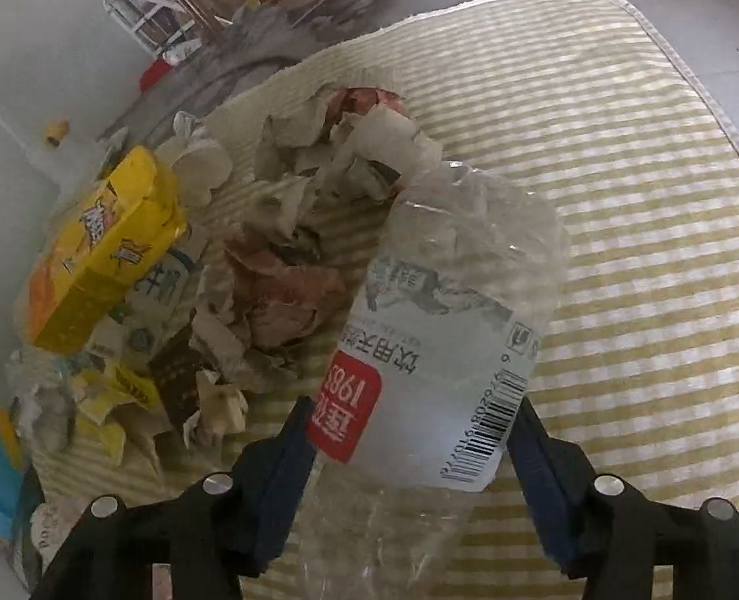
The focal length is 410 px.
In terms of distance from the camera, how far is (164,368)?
8.11 inches

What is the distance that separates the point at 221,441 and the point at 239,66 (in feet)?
1.42

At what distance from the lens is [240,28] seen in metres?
0.52

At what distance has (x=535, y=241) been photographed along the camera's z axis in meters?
0.09

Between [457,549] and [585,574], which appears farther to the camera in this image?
[457,549]

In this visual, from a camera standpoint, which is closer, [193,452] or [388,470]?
[388,470]

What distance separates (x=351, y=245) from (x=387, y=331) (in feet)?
0.37

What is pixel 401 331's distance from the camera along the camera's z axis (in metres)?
0.09

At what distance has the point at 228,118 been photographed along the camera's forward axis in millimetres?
345

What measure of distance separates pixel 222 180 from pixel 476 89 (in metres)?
0.19

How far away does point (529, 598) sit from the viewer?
10.3 centimetres

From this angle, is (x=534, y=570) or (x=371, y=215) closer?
(x=534, y=570)

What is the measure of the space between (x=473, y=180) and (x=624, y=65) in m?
0.17

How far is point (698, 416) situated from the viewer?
9.9cm

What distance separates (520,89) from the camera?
19.2 centimetres

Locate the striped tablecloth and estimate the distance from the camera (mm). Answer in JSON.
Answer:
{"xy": [674, 259], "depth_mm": 123}

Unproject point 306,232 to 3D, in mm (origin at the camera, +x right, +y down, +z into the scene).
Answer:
(-26, -28, 164)

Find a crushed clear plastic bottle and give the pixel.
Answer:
(451,338)

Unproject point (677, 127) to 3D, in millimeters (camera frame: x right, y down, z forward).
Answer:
(145, -85, 139)
